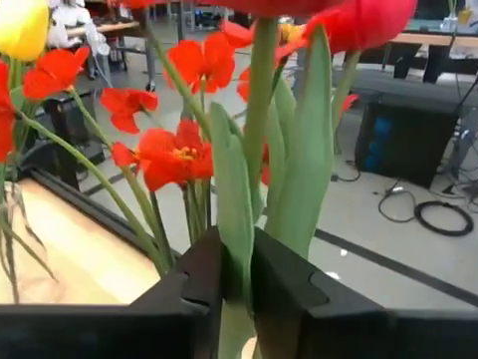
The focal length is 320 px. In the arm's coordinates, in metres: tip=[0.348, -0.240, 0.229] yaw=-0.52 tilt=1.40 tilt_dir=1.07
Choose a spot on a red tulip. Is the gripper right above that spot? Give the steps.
Red tulip: pixel (362, 20)
Going straight down, the gripper lands at: (235, 236)
Gap right in the image ≈ 0.043 m
Gap up in the image ≈ 0.029 m
Image right, in the arm's axes = (cos(yaw), sin(yaw)) = (cos(-0.52), sin(-0.52)) = (0.868, -0.497)
Image up, in the arm's axes = (-sin(yaw), cos(yaw)) = (0.497, 0.868)
Move = gap right × image right + gap up × image up = 0.043 × (0.868, -0.497) + 0.029 × (0.497, 0.868) = (0.052, 0.004) m
New position = tip + move = (0.348, -0.240) + (0.052, 0.004) = (0.400, -0.236) m
Length of the move = √(0.052² + 0.004²) = 0.052 m
Lined up (within 0.02 m)? 0.052 ≥ 0.02, so no
